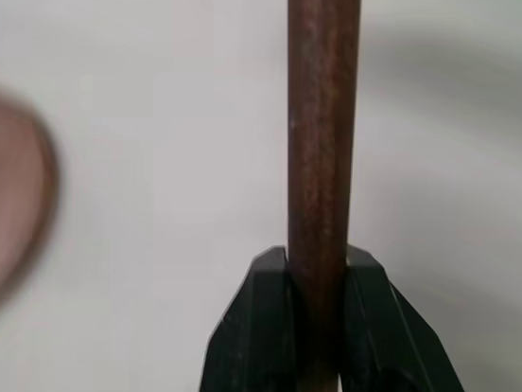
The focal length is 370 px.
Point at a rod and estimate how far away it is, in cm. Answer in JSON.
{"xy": [321, 139], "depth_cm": 6.8}
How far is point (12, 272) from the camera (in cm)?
19.3
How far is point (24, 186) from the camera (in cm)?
20.1
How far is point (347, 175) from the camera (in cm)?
7.2
